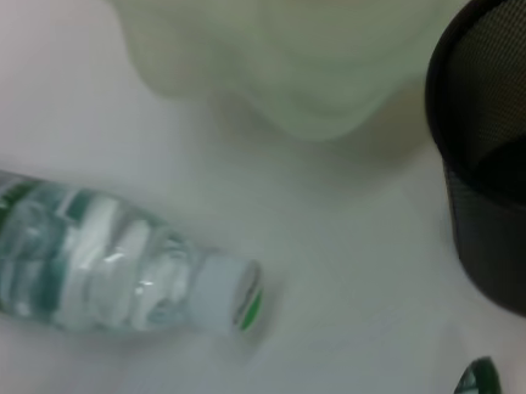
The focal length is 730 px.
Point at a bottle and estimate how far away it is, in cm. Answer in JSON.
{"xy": [78, 264], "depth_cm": 28.0}
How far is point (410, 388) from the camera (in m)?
0.286
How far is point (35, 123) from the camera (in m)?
0.380
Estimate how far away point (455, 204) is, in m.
0.237
